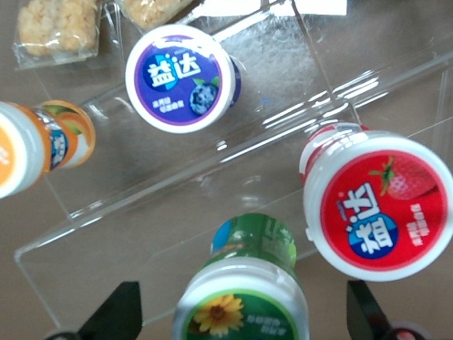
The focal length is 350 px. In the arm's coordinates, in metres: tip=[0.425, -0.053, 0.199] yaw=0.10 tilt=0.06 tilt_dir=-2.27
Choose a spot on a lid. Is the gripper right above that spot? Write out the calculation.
Lid: pixel (180, 81)
Spot straight below the gripper: (247, 284)
Offset right in the picture ≈ -0.035 m
Offset up in the picture ≈ 0.090 m
Picture right, in the arm's axes = (cos(yaw), sin(yaw)) = (cos(0.10), sin(0.10)) = (0.995, 0.100)
Picture up, in the arm's axes = (-sin(yaw), cos(yaw)) = (-0.100, 0.995)
Move = offset right × picture right + offset up × picture up = -0.035 × (0.995, 0.100) + 0.090 × (-0.100, 0.995) = (-0.044, 0.086) m
Target = tip + move = (0.425, -0.053) + (-0.044, 0.086) = (0.381, 0.033) m
Distance to move = √((-0.044)² + 0.086²) = 0.097 m
Lined up (within 0.02 m)? 0.097 ≥ 0.02, so no
